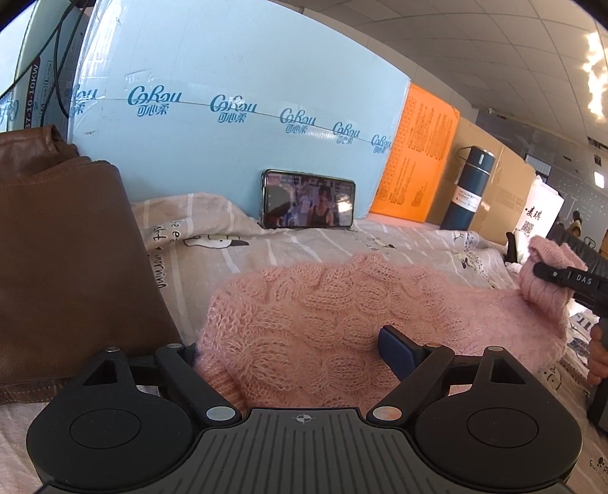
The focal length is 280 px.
- For this image, determine the depth of the printed bedsheet near (289, 247). (in metres)
- Roughly 0.279 m from the viewpoint.
- the brown leather bag near (64, 243) further from lens than the light blue foam board near (228, 125)
- no
- Is the distance from the camera to the point at (83, 145) greater than the distance to the phone near (308, 205)?
- no
- In three-dimensional space, how far apart are the brown leather bag near (64, 243) and the point at (83, 145)? (in metres)
- Roughly 0.131 m.
